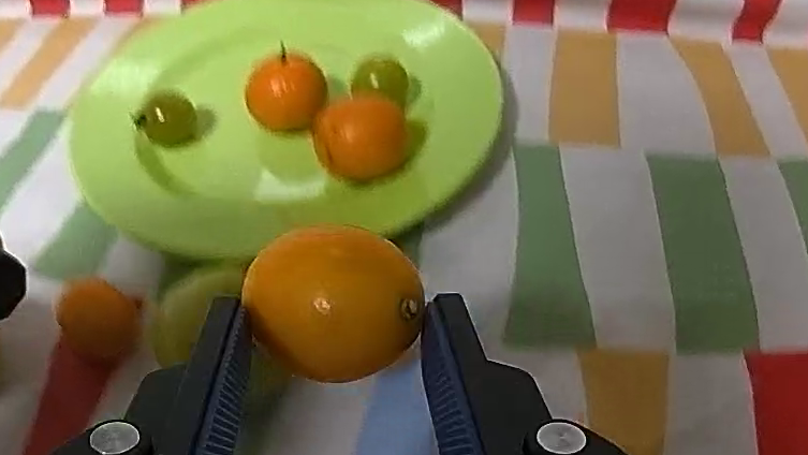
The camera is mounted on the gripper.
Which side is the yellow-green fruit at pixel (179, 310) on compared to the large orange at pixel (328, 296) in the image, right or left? Left
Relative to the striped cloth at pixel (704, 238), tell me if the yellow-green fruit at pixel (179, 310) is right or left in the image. Left
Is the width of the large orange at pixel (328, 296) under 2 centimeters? No
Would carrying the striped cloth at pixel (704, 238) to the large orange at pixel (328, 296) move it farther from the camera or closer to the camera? Closer
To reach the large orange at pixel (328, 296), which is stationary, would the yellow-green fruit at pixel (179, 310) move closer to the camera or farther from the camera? Closer
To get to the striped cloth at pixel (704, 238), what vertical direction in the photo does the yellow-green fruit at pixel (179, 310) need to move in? Up
